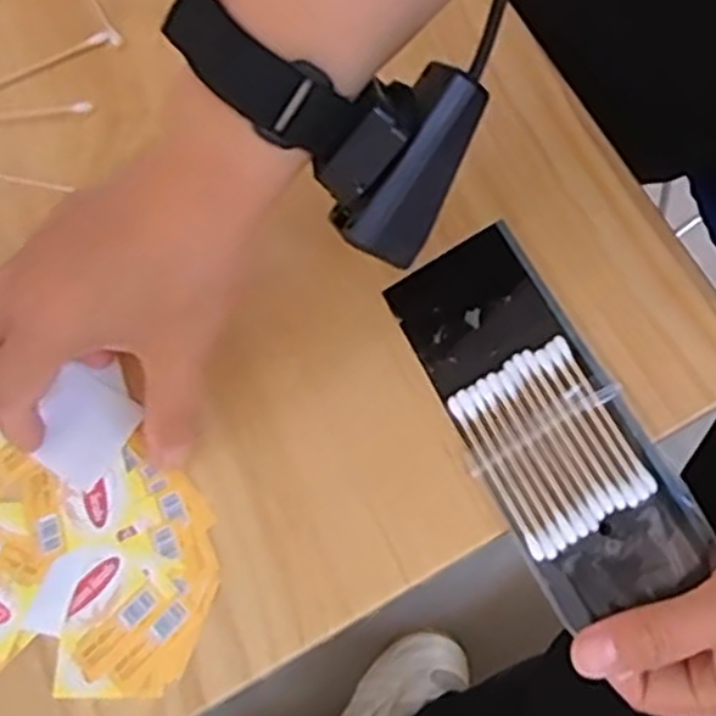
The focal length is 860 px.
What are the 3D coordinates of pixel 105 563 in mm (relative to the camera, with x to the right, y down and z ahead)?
(-93, 79, 362)

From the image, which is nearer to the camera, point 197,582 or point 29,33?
point 197,582

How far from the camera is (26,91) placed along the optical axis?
445 millimetres

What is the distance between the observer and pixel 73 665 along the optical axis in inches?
13.99

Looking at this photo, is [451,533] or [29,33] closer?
[451,533]

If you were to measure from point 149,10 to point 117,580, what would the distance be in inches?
10.61

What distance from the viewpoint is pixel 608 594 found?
0.306 meters

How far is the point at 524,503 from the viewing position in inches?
12.56

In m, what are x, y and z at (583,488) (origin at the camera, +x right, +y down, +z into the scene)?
(0.086, 0.049, 0.313)

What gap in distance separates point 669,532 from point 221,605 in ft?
0.565

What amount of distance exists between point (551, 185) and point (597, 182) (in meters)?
0.020

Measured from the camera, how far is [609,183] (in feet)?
1.161

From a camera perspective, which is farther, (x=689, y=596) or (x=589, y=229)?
(x=589, y=229)

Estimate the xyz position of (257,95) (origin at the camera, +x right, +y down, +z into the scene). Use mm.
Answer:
(-29, -83, 279)

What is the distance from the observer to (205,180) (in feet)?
0.953

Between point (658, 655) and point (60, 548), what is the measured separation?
234 millimetres

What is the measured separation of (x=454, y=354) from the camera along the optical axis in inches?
13.73

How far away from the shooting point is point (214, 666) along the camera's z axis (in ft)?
1.116

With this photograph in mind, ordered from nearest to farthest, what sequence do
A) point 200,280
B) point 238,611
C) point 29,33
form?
1. point 200,280
2. point 238,611
3. point 29,33

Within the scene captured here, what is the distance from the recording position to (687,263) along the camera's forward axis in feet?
1.096

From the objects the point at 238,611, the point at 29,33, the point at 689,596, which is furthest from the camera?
the point at 29,33

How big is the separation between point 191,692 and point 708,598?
0.193 metres

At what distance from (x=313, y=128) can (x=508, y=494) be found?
150mm
